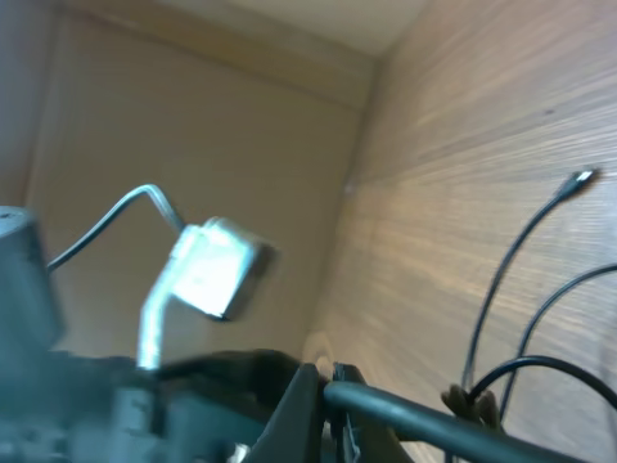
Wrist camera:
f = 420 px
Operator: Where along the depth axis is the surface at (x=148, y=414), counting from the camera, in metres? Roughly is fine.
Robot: 0.15 metres.
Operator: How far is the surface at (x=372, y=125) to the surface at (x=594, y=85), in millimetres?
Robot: 516 millimetres.
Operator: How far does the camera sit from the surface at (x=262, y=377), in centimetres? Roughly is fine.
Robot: 23 centimetres.
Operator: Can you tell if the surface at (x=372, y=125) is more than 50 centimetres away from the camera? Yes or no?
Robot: Yes.
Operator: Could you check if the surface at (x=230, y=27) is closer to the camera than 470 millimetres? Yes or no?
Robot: No.
